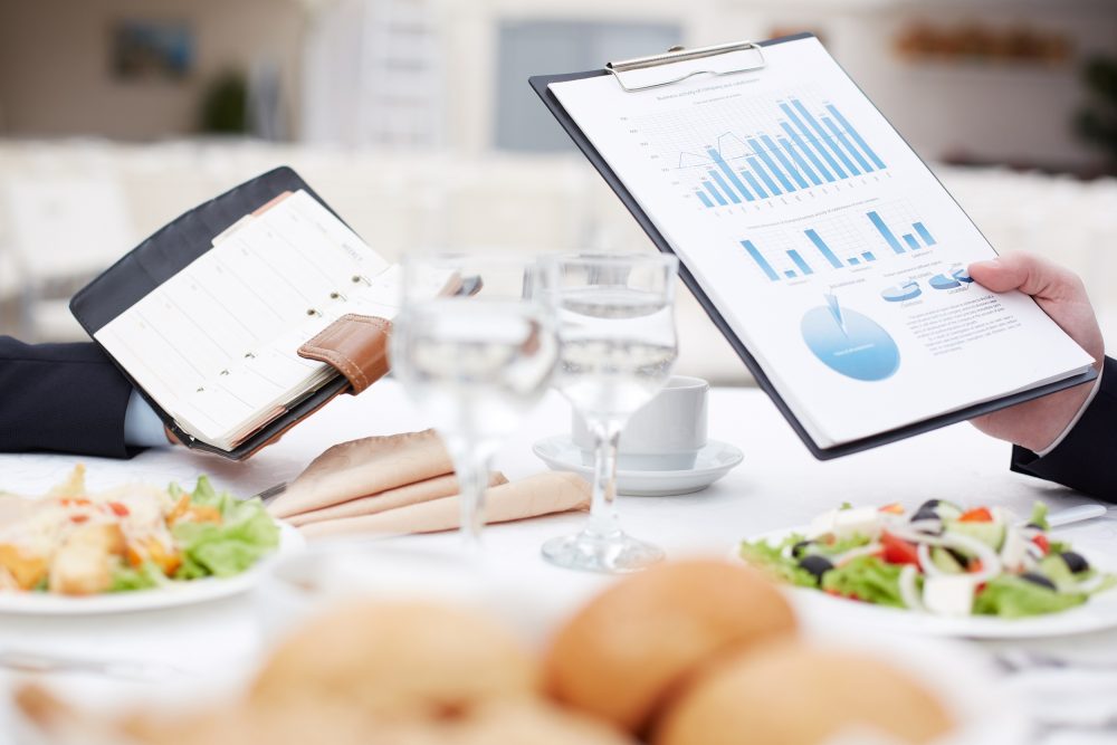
Would you mind estimating how wide the open notebook page seen at <249, 318> is, in cm? Return JSON.
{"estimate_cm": 11.1}
which is larger the clipboard seen at <734, 65> or the stemmed glass seen at <610, 381>
Return JSON.
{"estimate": "clipboard"}
Camera-wise, the clipboard seen at <734, 65> or the bread roll seen at <395, 661>, which is closer? Return JSON.
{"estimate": "bread roll"}
Estimate the distance between the camera and the open notebook page seen at <249, 318>. In cm, please. Return JSON.
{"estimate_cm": 119.0}
